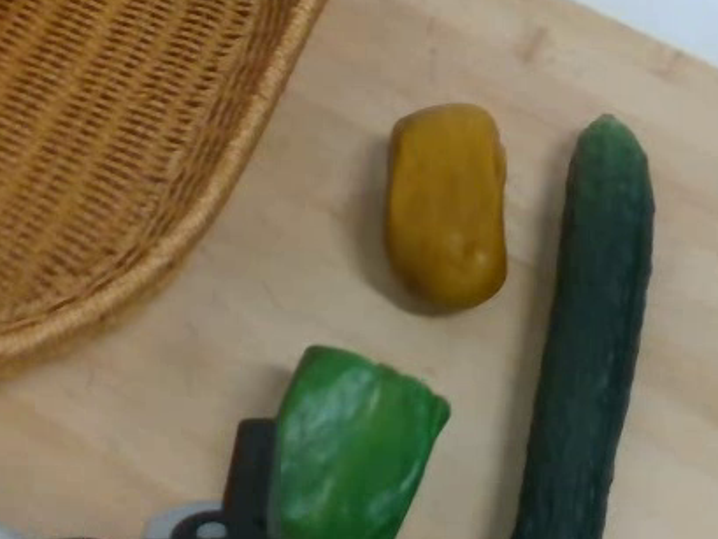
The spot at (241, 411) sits 17.7 in from the camera.
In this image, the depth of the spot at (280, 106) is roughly 20.3 in.
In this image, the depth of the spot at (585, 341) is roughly 16.9 in.
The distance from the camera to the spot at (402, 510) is 15.4 in.
